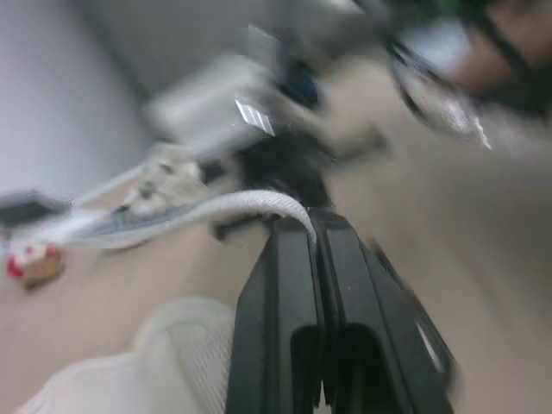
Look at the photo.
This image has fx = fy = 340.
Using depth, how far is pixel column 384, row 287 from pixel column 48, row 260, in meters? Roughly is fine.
0.50 m

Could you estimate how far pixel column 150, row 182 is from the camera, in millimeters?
375 mm

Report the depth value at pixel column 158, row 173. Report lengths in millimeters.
378 mm

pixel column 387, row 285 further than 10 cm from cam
No

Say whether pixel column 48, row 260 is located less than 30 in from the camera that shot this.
Yes

